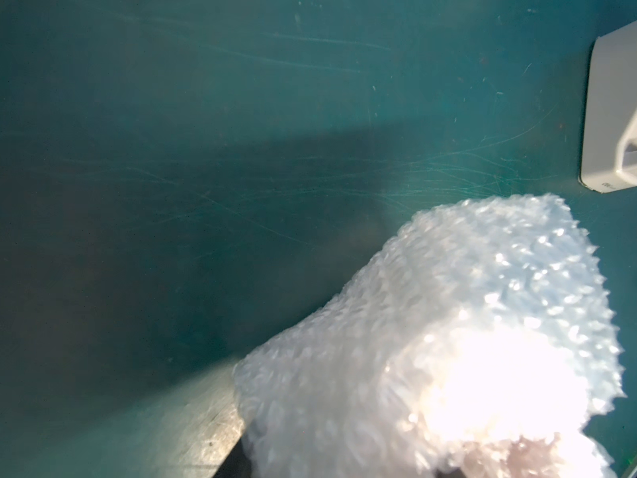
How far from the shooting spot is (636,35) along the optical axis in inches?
7.39

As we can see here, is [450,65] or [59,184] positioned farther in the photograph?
[450,65]

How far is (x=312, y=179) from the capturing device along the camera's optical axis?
0.131m

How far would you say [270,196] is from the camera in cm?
12.6

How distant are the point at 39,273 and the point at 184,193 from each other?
0.053 meters

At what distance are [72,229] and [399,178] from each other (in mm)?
144

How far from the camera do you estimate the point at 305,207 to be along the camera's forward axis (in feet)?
0.430

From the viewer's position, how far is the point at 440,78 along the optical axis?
15.4 centimetres

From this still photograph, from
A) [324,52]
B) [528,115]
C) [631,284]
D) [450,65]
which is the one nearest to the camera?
[324,52]

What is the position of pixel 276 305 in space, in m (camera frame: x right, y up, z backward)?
(-0.020, -0.030, -0.129)

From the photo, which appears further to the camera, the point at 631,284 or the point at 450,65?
the point at 631,284

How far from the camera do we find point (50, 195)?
4.01 inches

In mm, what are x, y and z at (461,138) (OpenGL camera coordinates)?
(90, 59, -161)

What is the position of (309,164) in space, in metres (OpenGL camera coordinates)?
(-0.004, 0.033, -0.131)

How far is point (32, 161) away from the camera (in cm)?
10.0

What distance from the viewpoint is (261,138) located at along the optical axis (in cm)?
12.3

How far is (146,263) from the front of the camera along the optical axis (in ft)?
0.366

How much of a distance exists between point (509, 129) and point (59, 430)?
27.4 centimetres

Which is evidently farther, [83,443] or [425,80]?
[425,80]

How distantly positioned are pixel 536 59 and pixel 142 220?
0.261m

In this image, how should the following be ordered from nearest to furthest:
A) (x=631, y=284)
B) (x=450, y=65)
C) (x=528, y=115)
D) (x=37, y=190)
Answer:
1. (x=37, y=190)
2. (x=450, y=65)
3. (x=528, y=115)
4. (x=631, y=284)

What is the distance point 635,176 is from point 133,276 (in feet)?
1.104

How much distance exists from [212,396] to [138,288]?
0.053 metres
